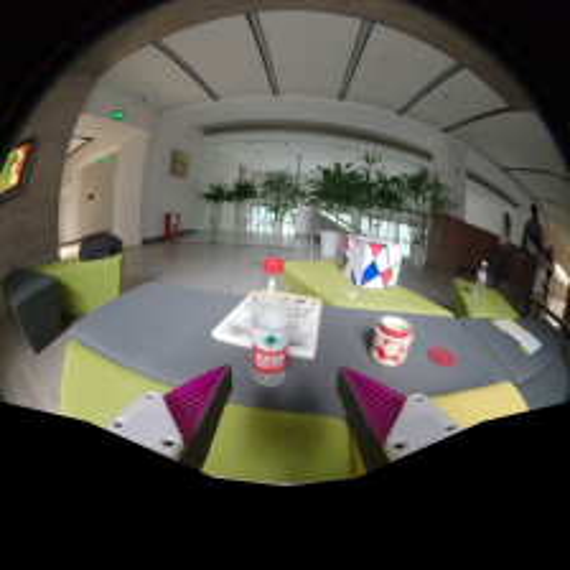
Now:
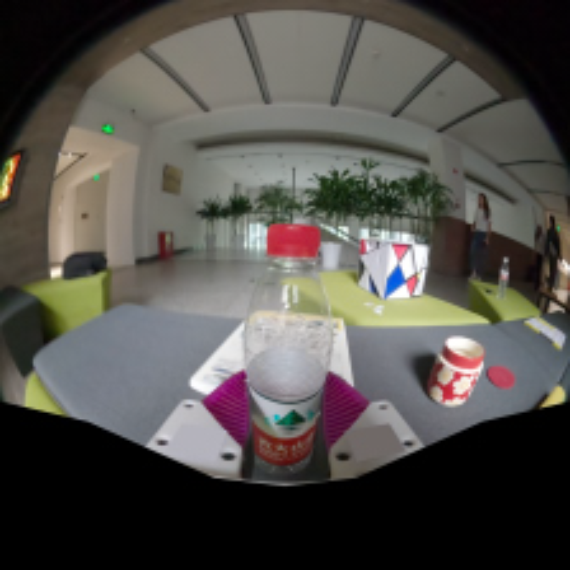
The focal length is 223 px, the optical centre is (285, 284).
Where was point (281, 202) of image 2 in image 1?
[285, 189]
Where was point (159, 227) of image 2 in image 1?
[165, 209]
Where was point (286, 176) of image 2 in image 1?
[291, 163]
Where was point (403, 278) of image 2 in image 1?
[378, 271]
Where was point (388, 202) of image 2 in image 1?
[387, 196]
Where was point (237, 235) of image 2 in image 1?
[241, 218]
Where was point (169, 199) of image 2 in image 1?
[176, 182]
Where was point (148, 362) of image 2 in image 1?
[180, 322]
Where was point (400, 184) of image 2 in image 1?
[401, 180]
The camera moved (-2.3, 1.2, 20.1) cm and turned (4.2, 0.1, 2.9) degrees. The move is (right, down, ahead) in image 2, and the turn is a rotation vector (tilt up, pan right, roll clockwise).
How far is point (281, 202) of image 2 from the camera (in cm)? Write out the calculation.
Same point in image 1: (285, 189)
Lens distortion: too large to triangulate
Depth ≈ 555.4 cm
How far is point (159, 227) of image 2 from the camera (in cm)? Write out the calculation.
Same point in image 1: (165, 209)
Lens distortion: too large to triangulate
Depth ≈ 417.8 cm
